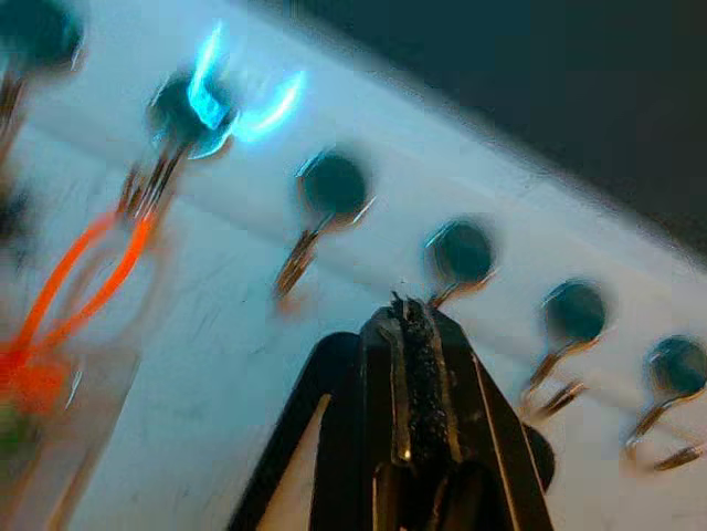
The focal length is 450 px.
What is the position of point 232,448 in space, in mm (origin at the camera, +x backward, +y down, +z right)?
(-131, 55, -36)

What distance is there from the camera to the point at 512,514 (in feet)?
0.204

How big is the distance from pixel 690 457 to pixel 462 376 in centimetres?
13.4

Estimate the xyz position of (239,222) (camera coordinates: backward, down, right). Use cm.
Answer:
(-12.8, -1.1, -3.3)

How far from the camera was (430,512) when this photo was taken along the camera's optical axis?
0.225ft

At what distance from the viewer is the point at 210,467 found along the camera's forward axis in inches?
5.14

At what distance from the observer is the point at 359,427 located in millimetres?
70

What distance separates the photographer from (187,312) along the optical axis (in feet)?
0.418

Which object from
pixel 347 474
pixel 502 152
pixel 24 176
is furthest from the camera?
pixel 502 152

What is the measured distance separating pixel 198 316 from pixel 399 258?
6.1cm

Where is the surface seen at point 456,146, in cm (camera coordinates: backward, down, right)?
(-14.3, -3.6, 3.3)

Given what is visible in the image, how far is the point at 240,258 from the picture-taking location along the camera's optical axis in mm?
129

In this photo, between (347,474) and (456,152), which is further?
(456,152)

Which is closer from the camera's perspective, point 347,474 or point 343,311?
point 347,474

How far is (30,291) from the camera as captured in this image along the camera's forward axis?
119mm

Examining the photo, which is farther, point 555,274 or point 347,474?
point 555,274

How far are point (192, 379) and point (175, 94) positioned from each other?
80 mm

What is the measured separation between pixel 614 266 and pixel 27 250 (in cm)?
17.8

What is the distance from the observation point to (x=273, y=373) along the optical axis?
0.132 m

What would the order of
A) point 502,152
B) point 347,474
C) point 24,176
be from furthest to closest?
1. point 502,152
2. point 24,176
3. point 347,474

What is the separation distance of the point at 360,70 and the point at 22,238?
106mm

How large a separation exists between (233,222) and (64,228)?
0.145ft

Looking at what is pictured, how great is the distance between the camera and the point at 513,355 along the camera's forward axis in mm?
143
